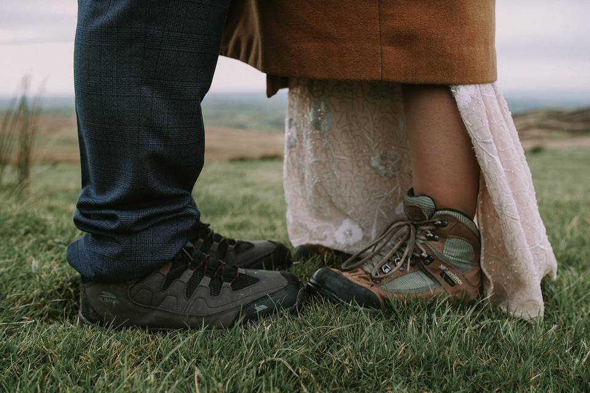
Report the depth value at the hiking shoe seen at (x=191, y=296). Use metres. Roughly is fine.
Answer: 0.91 metres
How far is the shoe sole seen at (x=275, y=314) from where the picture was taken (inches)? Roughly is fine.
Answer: 36 inches
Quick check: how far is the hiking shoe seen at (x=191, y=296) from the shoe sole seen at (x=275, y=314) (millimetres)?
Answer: 111 millimetres
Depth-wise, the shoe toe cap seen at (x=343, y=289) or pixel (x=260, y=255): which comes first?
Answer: the shoe toe cap seen at (x=343, y=289)
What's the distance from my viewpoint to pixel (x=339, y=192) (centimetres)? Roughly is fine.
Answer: 121 centimetres
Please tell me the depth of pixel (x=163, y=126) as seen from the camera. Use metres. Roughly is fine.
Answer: 0.86 metres
